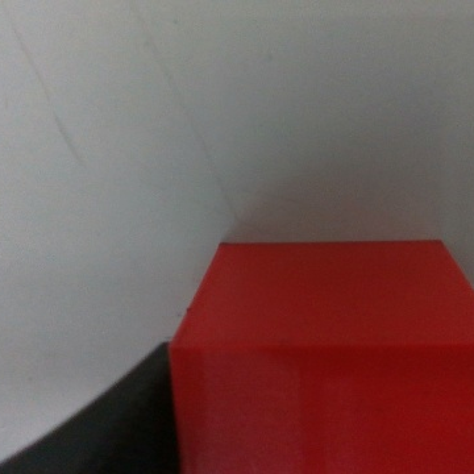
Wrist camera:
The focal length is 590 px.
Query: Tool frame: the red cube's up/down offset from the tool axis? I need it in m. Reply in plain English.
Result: You need 0.024m up.
